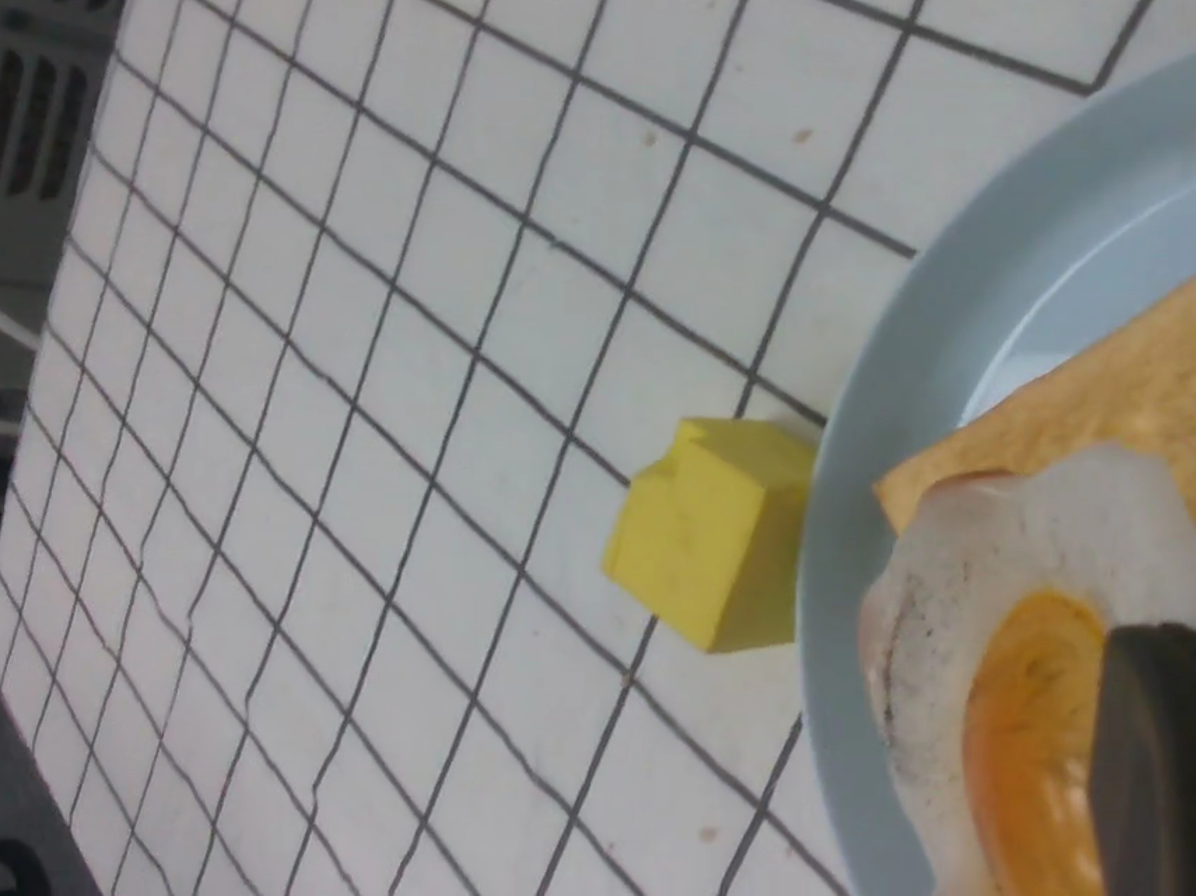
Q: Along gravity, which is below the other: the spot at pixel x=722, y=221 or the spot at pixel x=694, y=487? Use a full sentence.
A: Of the spot at pixel x=722, y=221 and the spot at pixel x=694, y=487, the spot at pixel x=722, y=221 is lower.
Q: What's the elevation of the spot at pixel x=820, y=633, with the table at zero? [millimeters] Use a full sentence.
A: Measured up from the table, the spot at pixel x=820, y=633 is at 17mm.
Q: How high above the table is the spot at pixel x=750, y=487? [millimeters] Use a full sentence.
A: The spot at pixel x=750, y=487 is 33mm above the table.
